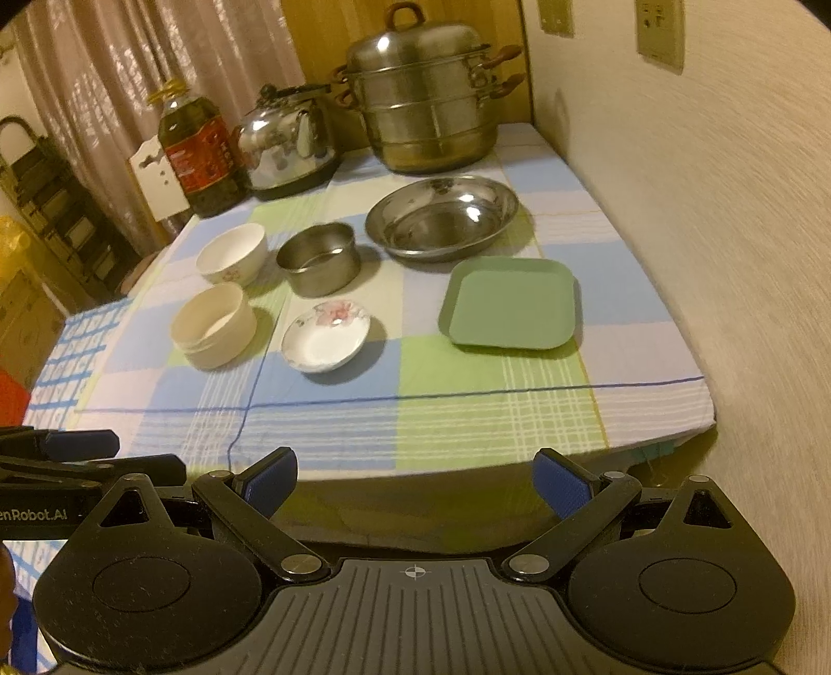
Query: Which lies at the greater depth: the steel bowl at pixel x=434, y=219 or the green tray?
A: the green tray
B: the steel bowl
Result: B
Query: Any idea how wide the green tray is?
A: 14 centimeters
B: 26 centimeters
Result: A
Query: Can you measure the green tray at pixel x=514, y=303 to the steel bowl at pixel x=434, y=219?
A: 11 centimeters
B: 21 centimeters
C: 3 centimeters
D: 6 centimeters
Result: B
